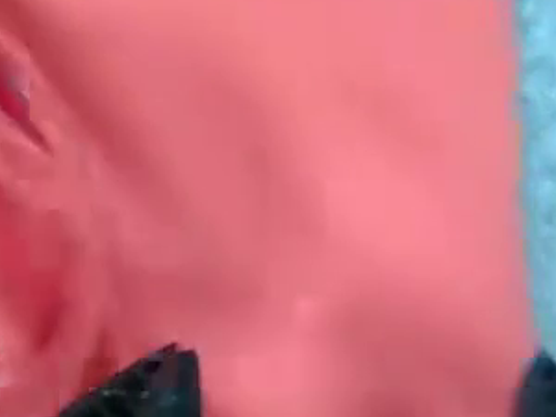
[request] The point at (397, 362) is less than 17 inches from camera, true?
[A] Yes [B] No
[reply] [A]
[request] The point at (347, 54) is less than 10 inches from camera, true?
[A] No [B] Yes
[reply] [B]
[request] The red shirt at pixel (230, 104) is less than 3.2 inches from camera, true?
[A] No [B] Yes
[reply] [A]
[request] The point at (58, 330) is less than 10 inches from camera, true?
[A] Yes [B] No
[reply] [A]
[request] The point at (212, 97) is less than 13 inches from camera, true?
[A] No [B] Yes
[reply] [B]
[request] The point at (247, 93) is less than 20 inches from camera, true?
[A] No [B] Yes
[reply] [B]
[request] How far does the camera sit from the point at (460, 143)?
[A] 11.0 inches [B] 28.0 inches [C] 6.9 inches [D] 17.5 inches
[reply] [C]
